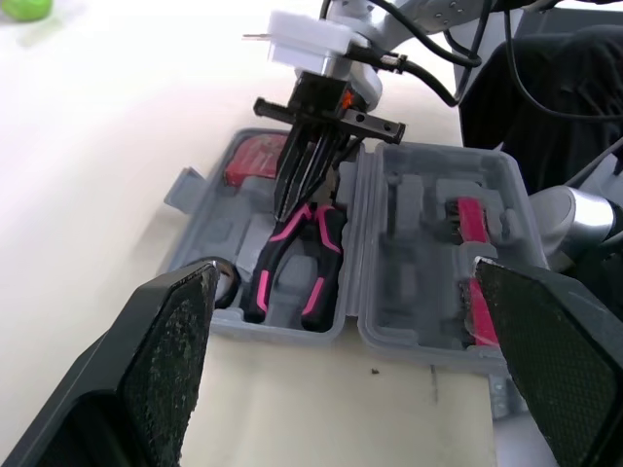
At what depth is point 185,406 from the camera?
0.078m

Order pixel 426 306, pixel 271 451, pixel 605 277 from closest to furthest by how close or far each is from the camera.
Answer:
1. pixel 271 451
2. pixel 426 306
3. pixel 605 277

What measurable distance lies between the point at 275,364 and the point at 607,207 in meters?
0.357

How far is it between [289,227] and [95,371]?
0.210m

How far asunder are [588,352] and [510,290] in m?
0.026

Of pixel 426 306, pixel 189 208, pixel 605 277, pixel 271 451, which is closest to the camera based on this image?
pixel 271 451

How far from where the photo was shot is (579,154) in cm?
70.3

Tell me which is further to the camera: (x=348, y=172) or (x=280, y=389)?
(x=348, y=172)

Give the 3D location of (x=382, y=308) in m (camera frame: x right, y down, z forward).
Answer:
(0.042, 0.043, 0.227)

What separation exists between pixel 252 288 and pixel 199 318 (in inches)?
5.84

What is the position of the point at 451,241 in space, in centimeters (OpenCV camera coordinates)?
(9.7, 0.3, 26.3)

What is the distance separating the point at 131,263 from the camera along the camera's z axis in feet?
0.844

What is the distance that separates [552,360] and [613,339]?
0.043 ft

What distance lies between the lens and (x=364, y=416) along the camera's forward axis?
7.66 inches

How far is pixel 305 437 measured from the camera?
0.620 feet

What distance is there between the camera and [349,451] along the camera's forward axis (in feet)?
0.605

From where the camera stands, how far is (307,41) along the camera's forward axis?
191mm

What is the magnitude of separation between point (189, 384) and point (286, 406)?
0.432 feet

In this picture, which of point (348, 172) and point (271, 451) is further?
point (348, 172)

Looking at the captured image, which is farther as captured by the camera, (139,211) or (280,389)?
(139,211)

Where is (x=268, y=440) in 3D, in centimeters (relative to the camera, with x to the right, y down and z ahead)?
(-2.2, 10.1, 18.8)

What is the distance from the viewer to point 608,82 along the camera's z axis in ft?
2.181

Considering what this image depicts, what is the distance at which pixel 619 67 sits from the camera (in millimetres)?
665
